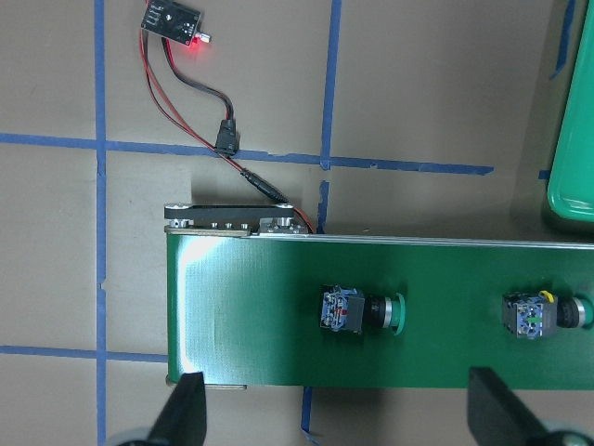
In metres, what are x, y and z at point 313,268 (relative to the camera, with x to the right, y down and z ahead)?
(0.013, 0.042, 0.410)

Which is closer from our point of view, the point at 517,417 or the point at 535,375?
the point at 517,417

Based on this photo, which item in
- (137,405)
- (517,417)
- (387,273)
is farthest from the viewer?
(137,405)

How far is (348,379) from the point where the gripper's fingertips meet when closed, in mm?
286

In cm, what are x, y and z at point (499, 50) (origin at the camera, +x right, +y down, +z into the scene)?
(21.0, -18.3, 45.2)

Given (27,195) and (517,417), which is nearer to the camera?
(517,417)

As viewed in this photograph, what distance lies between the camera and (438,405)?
51.5cm

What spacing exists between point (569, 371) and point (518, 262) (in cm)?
13.0

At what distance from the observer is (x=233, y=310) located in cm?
41.5

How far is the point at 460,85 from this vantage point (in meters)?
0.456

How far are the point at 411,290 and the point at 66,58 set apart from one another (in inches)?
16.56

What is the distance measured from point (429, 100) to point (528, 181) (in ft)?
0.471

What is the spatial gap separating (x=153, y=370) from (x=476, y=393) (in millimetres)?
443

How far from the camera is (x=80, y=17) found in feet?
1.429

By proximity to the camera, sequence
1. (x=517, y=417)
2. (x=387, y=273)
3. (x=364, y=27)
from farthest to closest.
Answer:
(x=364, y=27), (x=387, y=273), (x=517, y=417)

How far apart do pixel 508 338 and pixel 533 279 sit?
6.4 centimetres

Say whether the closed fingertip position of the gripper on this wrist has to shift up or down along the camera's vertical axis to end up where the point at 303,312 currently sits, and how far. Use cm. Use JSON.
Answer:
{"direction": "down", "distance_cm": 2.8}

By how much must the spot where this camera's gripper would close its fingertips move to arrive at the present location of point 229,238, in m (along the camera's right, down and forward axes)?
(-0.078, -0.045, 0.243)

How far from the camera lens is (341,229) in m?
0.478

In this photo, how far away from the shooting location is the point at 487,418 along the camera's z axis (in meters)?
0.129

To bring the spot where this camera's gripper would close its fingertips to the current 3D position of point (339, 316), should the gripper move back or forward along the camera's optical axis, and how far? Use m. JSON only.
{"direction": "forward", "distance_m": 0.241}

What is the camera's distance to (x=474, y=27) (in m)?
0.447

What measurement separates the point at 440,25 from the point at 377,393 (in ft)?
1.363

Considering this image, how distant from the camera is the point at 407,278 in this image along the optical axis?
414 mm

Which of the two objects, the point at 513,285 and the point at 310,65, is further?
the point at 310,65

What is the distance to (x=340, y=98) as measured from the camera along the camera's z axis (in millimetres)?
455

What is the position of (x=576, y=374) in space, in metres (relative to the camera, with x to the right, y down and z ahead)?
(0.282, 0.153, 0.436)
